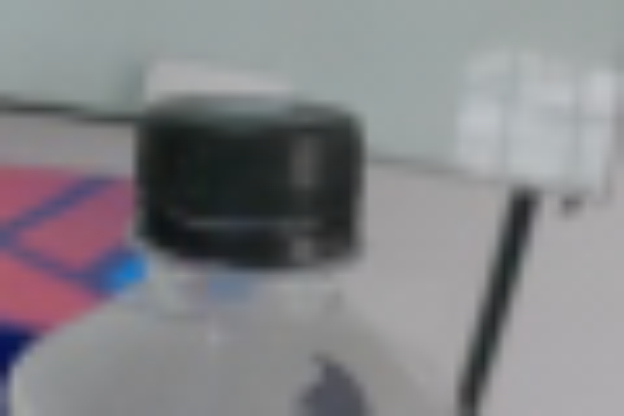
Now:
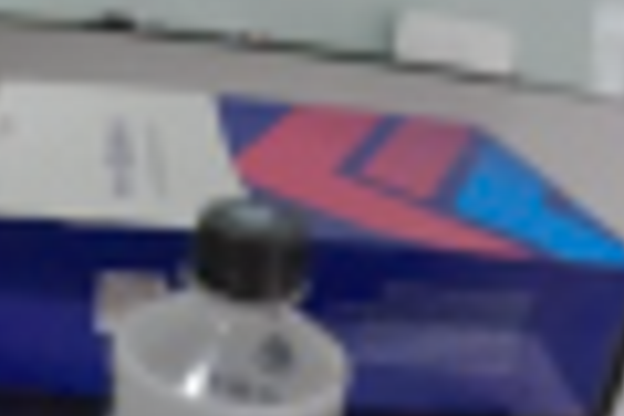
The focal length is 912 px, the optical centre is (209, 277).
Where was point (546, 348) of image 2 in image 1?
out of view
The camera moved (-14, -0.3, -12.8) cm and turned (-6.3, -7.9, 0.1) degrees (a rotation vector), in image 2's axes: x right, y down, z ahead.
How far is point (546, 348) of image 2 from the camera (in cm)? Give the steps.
In image 1: out of view, so can't triangulate
Estimated depth ≈ 53.3 cm
